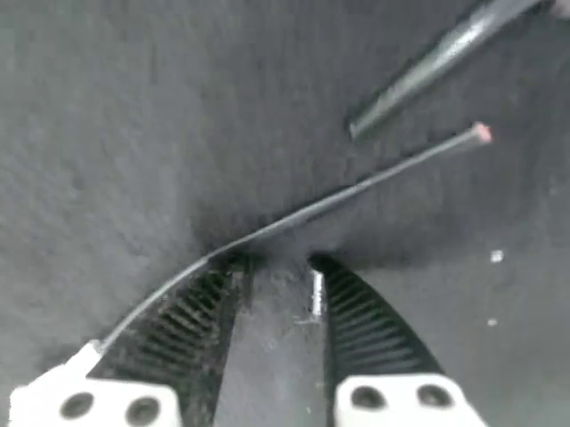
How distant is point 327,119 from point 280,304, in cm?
6.4 centimeters
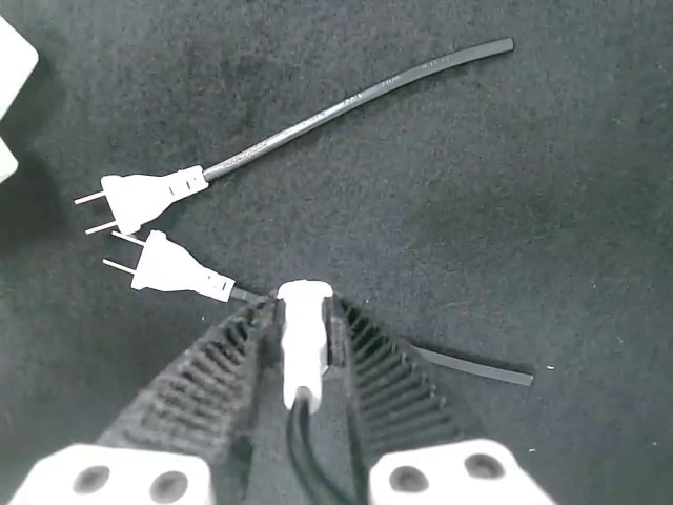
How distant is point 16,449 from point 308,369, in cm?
18.6 centimeters
